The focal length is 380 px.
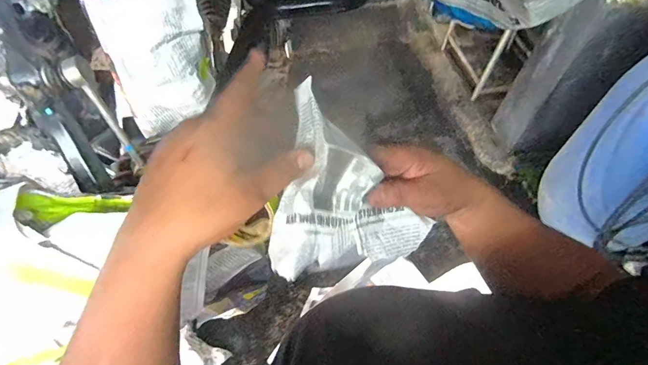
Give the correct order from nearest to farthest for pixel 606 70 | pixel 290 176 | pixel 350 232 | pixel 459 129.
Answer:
pixel 290 176, pixel 350 232, pixel 606 70, pixel 459 129

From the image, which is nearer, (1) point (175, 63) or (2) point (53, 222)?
(2) point (53, 222)

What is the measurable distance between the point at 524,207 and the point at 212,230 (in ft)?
6.80

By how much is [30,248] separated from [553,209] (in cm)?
182.7

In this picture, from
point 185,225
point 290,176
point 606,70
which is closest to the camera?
point 185,225

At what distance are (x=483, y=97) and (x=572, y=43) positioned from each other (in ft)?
1.96

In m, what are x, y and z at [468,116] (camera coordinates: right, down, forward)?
(0.846, -0.383, 2.191)

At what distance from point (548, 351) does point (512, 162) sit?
177.3 cm

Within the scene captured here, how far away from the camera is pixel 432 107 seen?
2.17 m

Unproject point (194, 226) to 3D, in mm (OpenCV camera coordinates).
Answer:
(-90, 30, 266)

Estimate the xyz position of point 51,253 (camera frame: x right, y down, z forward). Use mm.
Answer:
(-254, 66, 357)

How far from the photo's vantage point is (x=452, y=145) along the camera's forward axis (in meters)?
2.05

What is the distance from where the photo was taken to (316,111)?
0.32 m

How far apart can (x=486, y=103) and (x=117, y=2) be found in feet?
7.05

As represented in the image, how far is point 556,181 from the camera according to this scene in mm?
1675

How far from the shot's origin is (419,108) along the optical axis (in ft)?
7.07

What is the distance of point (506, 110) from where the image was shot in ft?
6.61

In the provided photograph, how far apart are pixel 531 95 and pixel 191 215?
2053 millimetres

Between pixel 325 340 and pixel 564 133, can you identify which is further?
pixel 564 133

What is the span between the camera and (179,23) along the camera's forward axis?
17.74 inches

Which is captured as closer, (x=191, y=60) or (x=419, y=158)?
(x=419, y=158)

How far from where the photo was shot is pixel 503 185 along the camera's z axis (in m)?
2.00

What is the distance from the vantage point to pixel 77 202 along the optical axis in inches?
15.13
